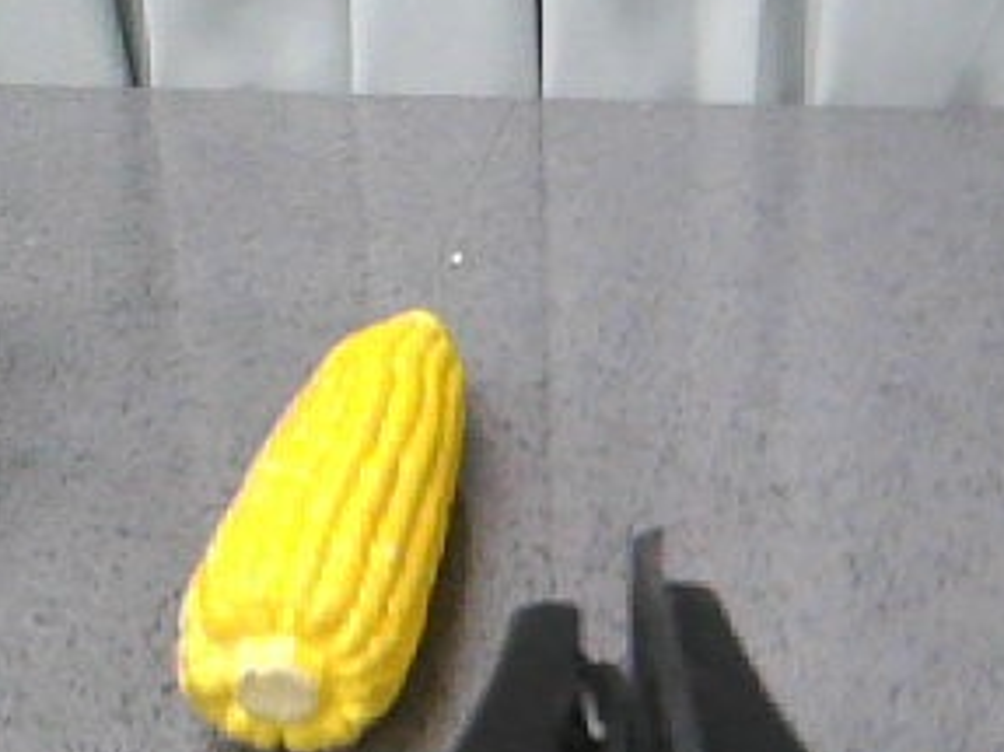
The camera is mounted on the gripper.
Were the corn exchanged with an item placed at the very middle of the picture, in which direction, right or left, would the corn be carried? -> Right
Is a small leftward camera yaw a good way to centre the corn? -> Yes
